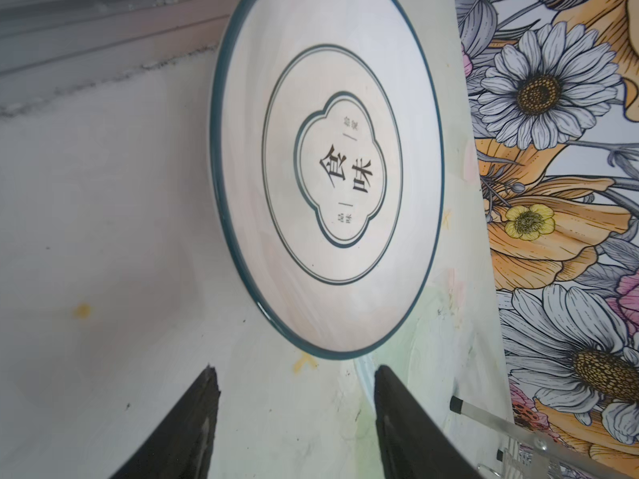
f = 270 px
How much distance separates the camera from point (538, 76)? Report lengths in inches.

12.5 in

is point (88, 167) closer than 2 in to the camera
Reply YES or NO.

NO

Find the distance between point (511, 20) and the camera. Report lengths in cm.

30.5 cm

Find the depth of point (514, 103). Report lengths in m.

0.344 m

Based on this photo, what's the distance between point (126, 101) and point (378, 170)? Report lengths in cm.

15.3 cm

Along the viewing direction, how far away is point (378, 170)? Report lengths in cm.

19.5 cm

